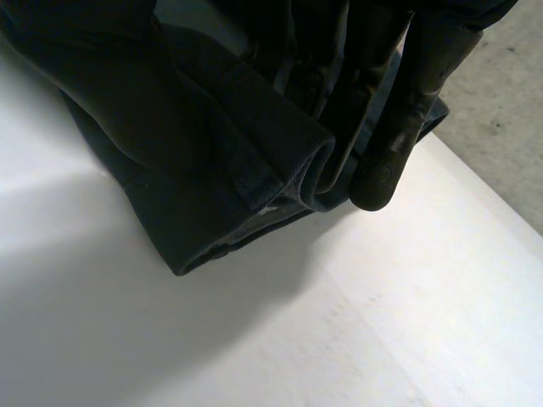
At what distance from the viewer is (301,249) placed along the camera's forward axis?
0.17 metres

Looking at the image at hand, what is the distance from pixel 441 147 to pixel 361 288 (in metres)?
0.49

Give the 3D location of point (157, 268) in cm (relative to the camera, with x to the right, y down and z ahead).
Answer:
(-4.0, 2.4, 12.0)

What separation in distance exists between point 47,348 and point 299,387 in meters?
0.08

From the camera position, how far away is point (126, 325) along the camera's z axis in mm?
104

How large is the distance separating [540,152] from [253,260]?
23.50 inches

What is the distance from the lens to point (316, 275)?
16.1 cm

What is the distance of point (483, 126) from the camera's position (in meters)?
0.57

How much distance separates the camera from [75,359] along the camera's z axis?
9.2 centimetres

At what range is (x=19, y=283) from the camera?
0.318ft

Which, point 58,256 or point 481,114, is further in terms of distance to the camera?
point 481,114

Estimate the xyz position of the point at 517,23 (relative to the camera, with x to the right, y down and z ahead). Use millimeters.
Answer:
(390, -279, 520)

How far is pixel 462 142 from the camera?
0.59 metres

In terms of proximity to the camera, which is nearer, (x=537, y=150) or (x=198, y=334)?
(x=198, y=334)

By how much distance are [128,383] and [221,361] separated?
2.9cm

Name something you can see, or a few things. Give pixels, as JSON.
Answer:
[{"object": "shorts", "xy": [229, 153]}]

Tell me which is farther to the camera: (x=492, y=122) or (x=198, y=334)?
(x=492, y=122)

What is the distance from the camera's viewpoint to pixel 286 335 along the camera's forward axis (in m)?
0.13
